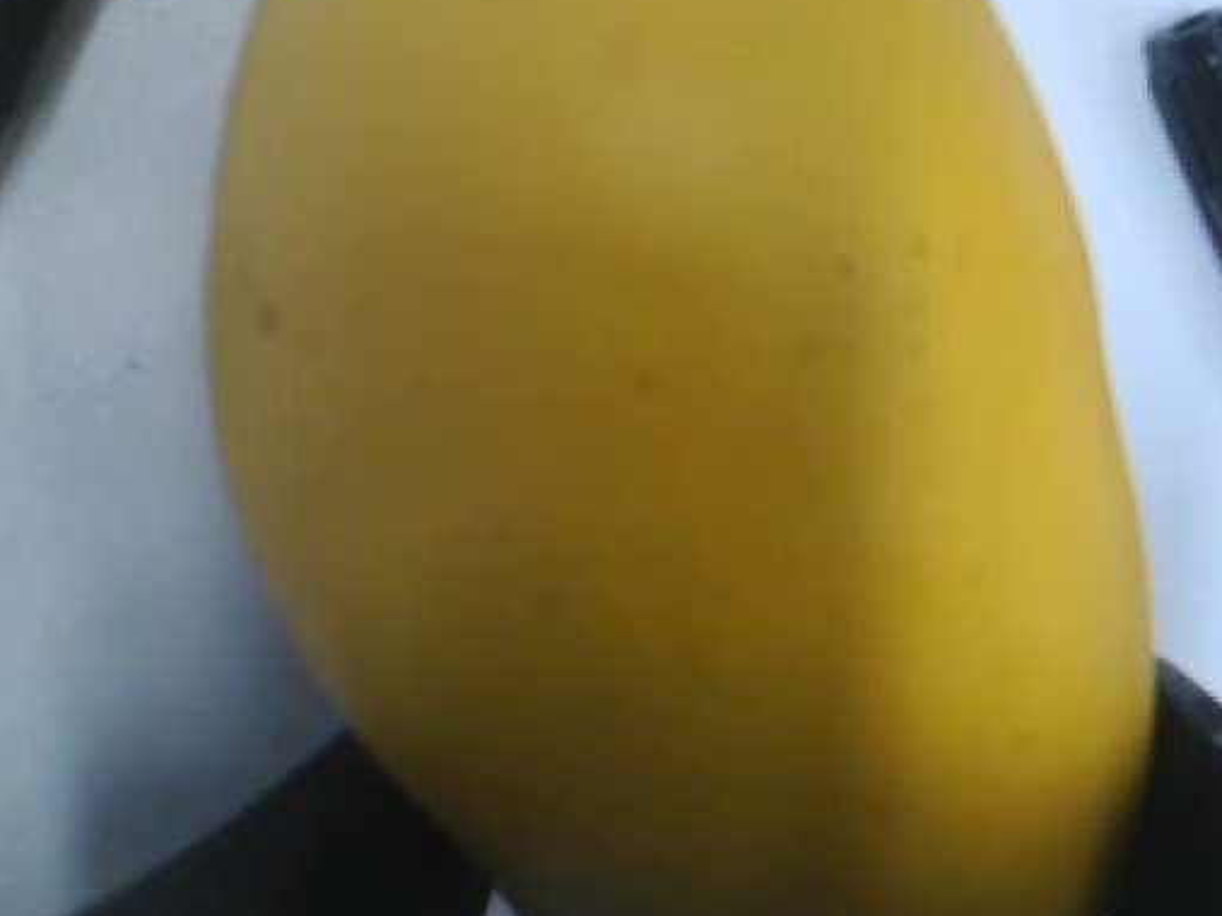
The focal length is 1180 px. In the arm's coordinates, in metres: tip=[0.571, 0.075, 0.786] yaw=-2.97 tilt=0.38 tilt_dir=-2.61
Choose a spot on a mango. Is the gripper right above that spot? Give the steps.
Mango: pixel (676, 444)
Going straight down, the gripper lands at: (792, 733)
Error right in the picture ~ -0.023 m
Error up in the picture ~ 0.043 m
Picture right, in the arm's axes = (cos(yaw), sin(yaw)) = (cos(-2.97), sin(-2.97)) = (-0.985, -0.171)
Picture up, in the arm's axes = (-sin(yaw), cos(yaw)) = (0.171, -0.985)
Move = error right * picture right + error up * picture up = -0.023 * (-0.985, -0.171) + 0.043 * (0.171, -0.985) = (0.030, -0.038) m
New position = tip + move = (0.571, 0.075) + (0.030, -0.038) = (0.601, 0.037) m
Length of the move = sqrt(0.030**2 + (-0.038)**2) = 0.048 m
Lined up (within 0.02 m)? 0.048 >= 0.02, so no
